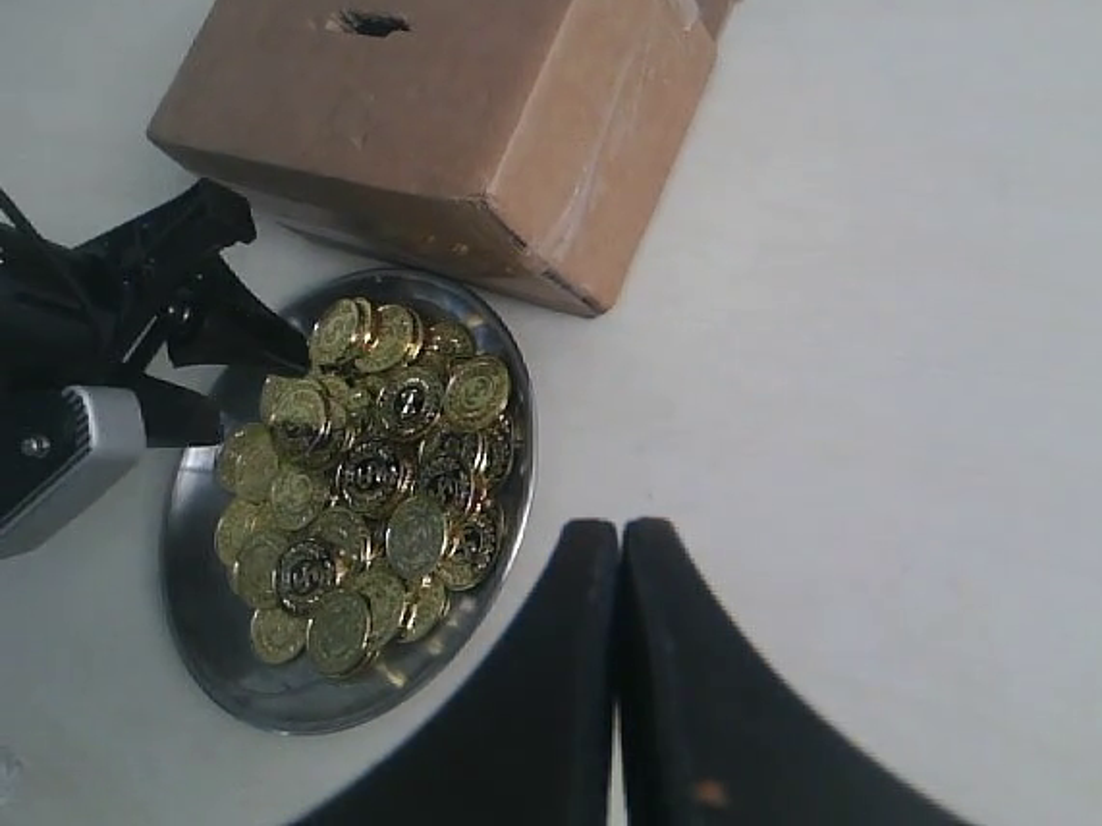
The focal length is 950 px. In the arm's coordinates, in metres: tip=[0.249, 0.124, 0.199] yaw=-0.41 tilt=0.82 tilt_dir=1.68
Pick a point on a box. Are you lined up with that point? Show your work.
Box: at (460, 83)
Where the gripper would land, going straight down: (929, 632)
Gap right in the picture ≈ -0.131 m
Gap up in the picture ≈ 0.187 m
Picture right, in the arm's axes = (cos(yaw), sin(yaw)) = (cos(-0.41), sin(-0.41)) = (0.917, -0.399)
Picture up, in the arm's axes = (-sin(yaw), cos(yaw)) = (0.399, 0.917)
Move = gap right × picture right + gap up × picture up = -0.131 × (0.917, -0.399) + 0.187 × (0.399, 0.917) = (-0.046, 0.224) m
Goal = tip + move = (0.249, 0.124) + (-0.046, 0.224) = (0.203, 0.348) m
Length of the move = √((-0.046)² + 0.224²) = 0.229 m
Lined up (within 0.02 m)? 0.229 ≥ 0.02, so no
